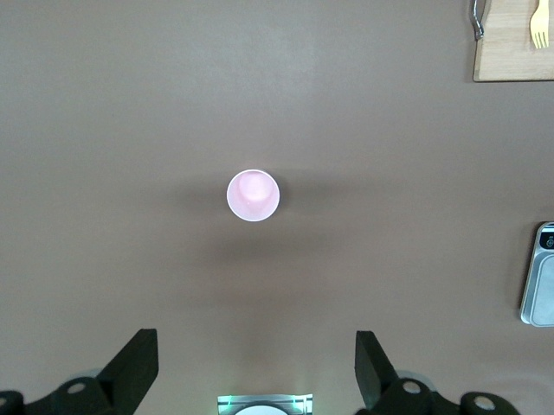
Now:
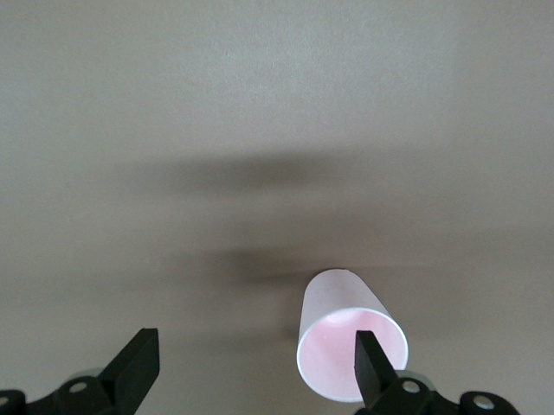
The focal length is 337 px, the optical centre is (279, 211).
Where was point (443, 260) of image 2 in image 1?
[314, 165]
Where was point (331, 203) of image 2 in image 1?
[252, 130]
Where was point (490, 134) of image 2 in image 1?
[333, 97]
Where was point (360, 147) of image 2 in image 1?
[267, 100]
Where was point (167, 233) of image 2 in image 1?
[165, 144]
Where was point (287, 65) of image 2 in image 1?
[230, 57]
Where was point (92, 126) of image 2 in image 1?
[129, 83]
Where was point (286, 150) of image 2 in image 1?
[229, 101]
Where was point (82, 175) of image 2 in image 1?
[122, 109]
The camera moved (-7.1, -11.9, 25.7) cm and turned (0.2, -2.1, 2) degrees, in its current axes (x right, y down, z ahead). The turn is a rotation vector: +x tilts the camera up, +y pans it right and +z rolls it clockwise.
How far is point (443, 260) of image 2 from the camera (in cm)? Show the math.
Same point in image 1: (314, 165)
Lens distortion: small
Corrected for the turn = (314, 165) rotated by (-0.2, 2.1, -2) degrees = (325, 165)
Shift in x = 325 - 443 = -118 px
Pixels from centre = 325 - 279 = 46 px
Depth = (focal length * move right - pixels from centre * move ahead) / shift = (337 * (-7.1) - 46 * 25.7) / (-118) = (-2392.7 - 1182.2) / (-118) = -3574.9 / (-118) = 30.3 cm
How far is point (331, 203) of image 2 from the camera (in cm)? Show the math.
Same point in image 1: (252, 130)
Lens distortion: small
Corrected for the turn = (252, 130) rotated by (-0.2, 2.1, -2) degrees = (262, 132)
Shift in y = 132 - 203 = -71 px
Pixels from centre = 132 - 211 = -79 px
Depth = (focal length * move down - pixels from centre * move ahead) / shift = (337 * (-11.9) - (-79) * 25.7) / (-71) = (-4010.3 - (-2030.3)) / (-71) = -1980 / (-71) = 27.9 cm
